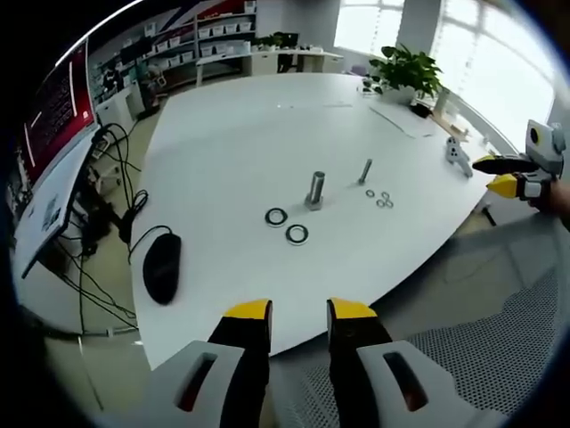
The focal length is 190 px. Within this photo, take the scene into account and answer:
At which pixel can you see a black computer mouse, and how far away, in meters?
(162,266), 0.213 meters

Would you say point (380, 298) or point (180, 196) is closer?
point (380, 298)

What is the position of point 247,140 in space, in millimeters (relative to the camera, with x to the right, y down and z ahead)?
(-121, -188, 424)

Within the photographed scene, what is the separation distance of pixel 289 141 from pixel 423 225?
1.157 ft

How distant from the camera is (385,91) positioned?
0.697m

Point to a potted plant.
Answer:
[408,71]

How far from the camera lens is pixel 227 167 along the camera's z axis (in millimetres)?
364

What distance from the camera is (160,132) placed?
462 millimetres

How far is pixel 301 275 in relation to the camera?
0.249 m

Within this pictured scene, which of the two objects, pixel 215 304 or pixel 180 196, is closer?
pixel 215 304

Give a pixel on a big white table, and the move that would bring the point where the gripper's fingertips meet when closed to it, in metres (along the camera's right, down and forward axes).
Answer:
(267, 134), offset (-0.071, -0.261, 0.318)

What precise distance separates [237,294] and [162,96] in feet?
15.990

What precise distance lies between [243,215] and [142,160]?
7.464 ft

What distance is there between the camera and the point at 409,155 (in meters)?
0.452

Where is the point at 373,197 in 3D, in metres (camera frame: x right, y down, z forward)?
(0.148, -0.038, 0.342)

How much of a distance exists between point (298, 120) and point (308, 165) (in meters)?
0.208

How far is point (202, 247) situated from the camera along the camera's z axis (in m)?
0.260

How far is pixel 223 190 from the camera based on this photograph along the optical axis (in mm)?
327

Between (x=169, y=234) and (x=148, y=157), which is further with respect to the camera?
(x=148, y=157)

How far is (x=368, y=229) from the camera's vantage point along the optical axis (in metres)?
0.299
